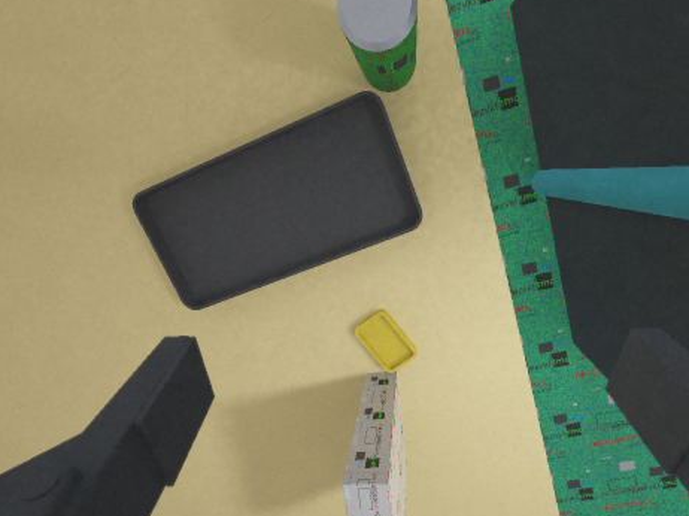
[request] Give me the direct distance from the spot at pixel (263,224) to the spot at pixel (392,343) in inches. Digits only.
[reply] 8.1
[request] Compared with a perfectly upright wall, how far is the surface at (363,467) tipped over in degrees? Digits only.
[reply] 0
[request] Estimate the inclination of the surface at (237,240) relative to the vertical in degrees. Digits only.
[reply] 90
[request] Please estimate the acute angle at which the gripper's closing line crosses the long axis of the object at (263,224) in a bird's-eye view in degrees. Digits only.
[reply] 21
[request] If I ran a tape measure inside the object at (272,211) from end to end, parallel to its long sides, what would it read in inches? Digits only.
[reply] 11.4
